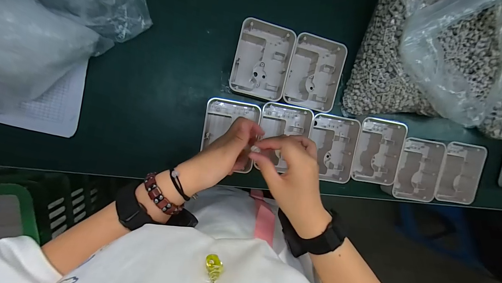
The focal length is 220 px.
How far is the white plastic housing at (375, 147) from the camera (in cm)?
46.2
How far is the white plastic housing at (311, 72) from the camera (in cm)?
42.4
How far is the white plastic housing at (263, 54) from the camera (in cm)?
41.2
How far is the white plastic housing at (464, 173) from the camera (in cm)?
48.3
